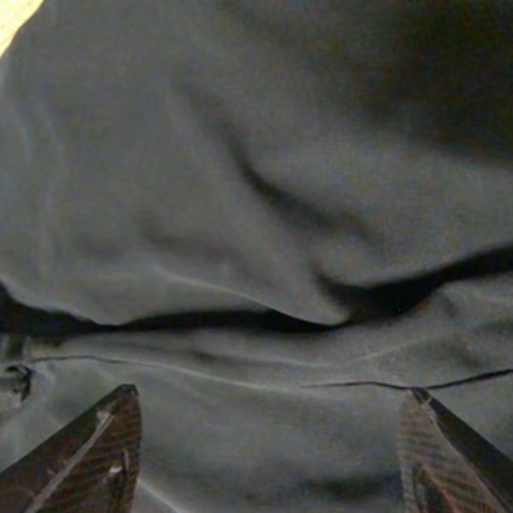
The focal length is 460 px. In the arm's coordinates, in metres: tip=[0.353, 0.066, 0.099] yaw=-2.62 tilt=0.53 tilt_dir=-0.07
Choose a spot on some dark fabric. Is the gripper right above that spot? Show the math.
Dark fabric: at (298, 207)
Spot straight below the gripper: (380, 313)
Gap right in the picture ≈ -0.034 m
Gap up in the picture ≈ 0.041 m
Picture right, in the arm's axes = (cos(yaw), sin(yaw)) = (cos(-2.62), sin(-2.62)) = (-0.867, -0.498)
Picture up, in the arm's axes = (-sin(yaw), cos(yaw)) = (0.498, -0.867)
Move = gap right × picture right + gap up × picture up = -0.034 × (-0.867, -0.498) + 0.041 × (0.498, -0.867) = (0.050, -0.019) m
Goal = tip + move = (0.353, 0.066) + (0.050, -0.019) = (0.403, 0.047) m
Length of the move = √(0.050² + (-0.019)²) = 0.053 m
Lined up (within 0.02 m)? 0.053 ≥ 0.02, so no
